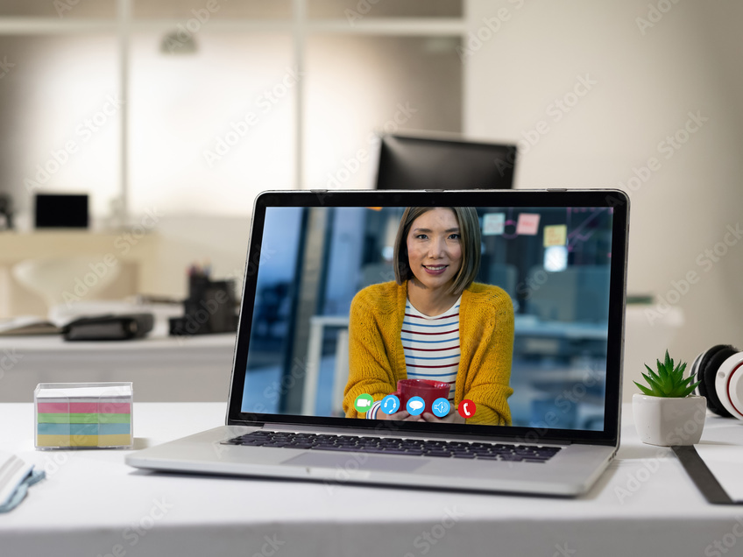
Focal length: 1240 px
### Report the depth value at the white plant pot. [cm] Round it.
113 cm.

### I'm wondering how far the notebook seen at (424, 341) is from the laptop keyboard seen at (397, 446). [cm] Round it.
12 cm.

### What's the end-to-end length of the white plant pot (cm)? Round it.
7 cm.

